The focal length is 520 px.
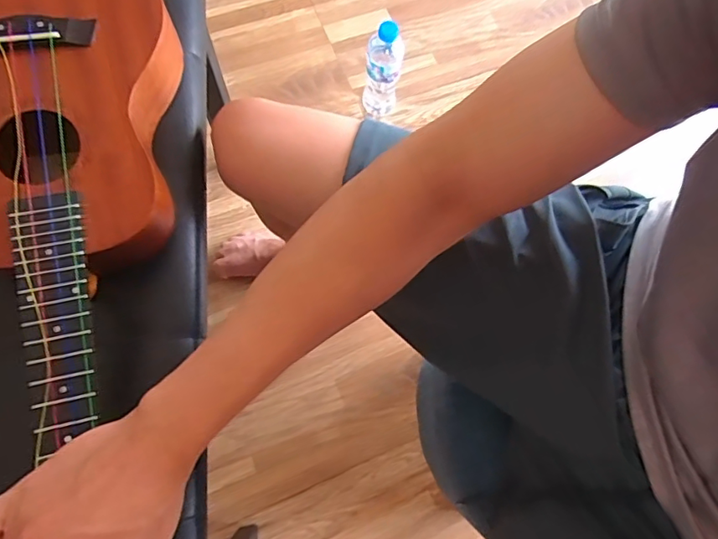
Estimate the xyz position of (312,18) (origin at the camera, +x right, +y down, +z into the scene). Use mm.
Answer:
(-103, -555, 1136)

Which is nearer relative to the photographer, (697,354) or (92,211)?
(697,354)

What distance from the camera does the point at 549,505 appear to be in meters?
0.428

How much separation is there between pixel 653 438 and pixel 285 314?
26.8cm

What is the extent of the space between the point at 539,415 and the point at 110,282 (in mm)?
380

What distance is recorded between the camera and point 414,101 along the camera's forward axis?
1083 mm

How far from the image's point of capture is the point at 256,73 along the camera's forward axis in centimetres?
108.2

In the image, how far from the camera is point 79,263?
0.385 metres

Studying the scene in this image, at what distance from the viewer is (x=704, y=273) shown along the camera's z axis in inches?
11.35

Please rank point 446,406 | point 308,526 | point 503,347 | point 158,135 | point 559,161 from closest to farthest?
point 559,161, point 503,347, point 158,135, point 446,406, point 308,526

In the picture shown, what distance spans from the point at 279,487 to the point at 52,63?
2.281 feet

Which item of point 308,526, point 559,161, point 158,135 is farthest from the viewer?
point 308,526

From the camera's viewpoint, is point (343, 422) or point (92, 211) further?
point (343, 422)

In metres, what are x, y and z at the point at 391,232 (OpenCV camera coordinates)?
(0.021, -0.024, 0.333)

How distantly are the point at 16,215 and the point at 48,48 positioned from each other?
137 millimetres

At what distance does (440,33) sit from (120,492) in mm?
1118

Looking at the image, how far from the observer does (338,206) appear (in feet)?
1.090

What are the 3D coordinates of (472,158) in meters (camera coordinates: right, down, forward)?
(0.069, -0.067, 0.310)

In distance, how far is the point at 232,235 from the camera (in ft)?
3.143

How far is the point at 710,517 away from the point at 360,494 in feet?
2.005

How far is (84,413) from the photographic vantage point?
14.35 inches

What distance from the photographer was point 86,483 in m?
0.320

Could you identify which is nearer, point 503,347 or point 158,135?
point 503,347
